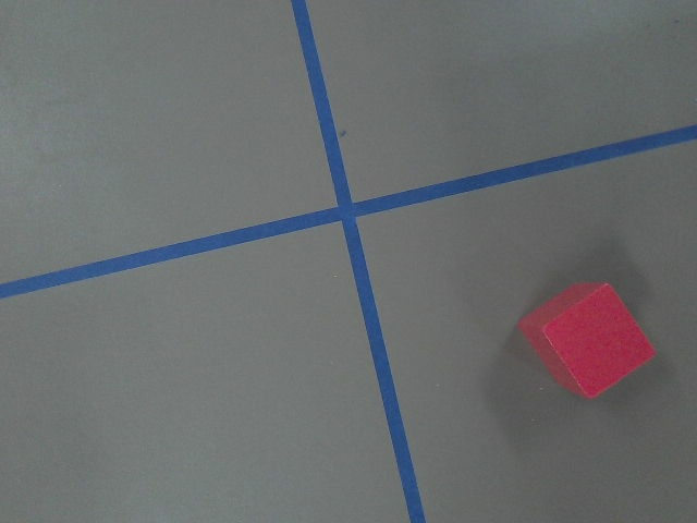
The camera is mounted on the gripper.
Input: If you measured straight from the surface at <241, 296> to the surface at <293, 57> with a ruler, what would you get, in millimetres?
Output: 175 mm
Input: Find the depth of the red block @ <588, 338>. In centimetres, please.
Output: 29.7 cm
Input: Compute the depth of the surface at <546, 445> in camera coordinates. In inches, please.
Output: 13.6 in
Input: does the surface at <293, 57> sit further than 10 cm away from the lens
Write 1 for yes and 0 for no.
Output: 1
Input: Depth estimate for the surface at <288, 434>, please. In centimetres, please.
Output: 34.9 cm
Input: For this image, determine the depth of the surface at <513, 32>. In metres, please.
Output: 0.359 m
